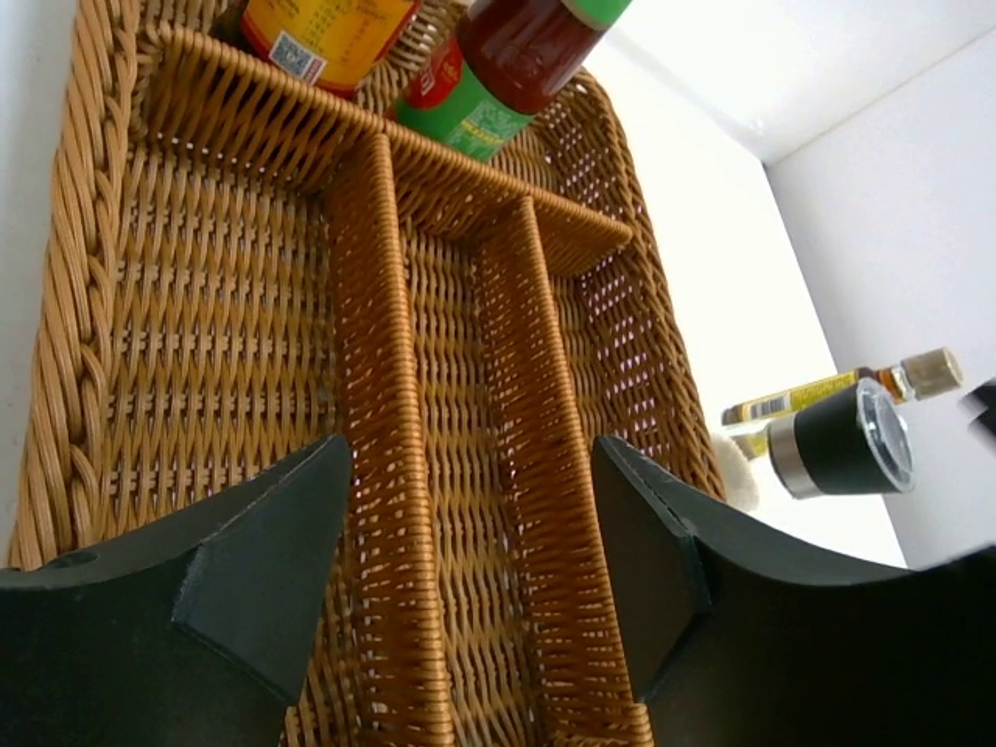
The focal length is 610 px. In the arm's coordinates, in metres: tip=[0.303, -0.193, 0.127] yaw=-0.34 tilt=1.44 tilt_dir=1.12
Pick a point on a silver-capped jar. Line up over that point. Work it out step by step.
Silver-capped jar: pixel (841, 441)
Where the gripper would land: (289, 537)
Error right in the image ≈ 0.236 m
Error up in the image ≈ 0.067 m
Image right, in the arm's axes = (cos(yaw), sin(yaw)) = (cos(-0.34), sin(-0.34)) = (0.943, -0.333)
Image up, in the arm's axes = (-sin(yaw), cos(yaw)) = (0.333, 0.943)
Move = error right × image right + error up × image up = 0.236 × (0.943, -0.333) + 0.067 × (0.333, 0.943) = (0.245, -0.015) m
New position = tip + move = (0.303, -0.193) + (0.245, -0.015) = (0.548, -0.208) m
Distance to move = √(0.245² + (-0.015)²) = 0.245 m
Already lined up (within 0.02 m)? 0.245 ≥ 0.02, so no
